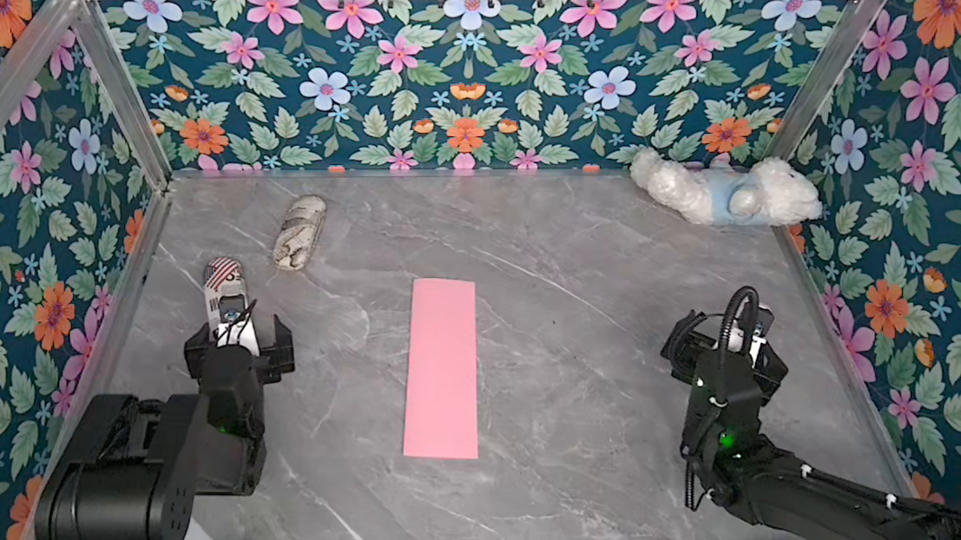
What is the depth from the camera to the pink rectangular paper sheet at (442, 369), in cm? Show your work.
Edges: (407, 369), (477, 369)
True size: about 10.8 cm
Size in the image = 477 - 407 = 70 px
Focal length: about 640 px
Depth = focal length * true size / size in the image = 640 * 10.8 / 70 = 98.7 cm
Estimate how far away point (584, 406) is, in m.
0.94
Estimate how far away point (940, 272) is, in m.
0.86
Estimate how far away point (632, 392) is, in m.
0.94
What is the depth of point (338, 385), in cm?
95.6
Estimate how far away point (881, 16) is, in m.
0.97
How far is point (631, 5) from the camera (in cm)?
100.0
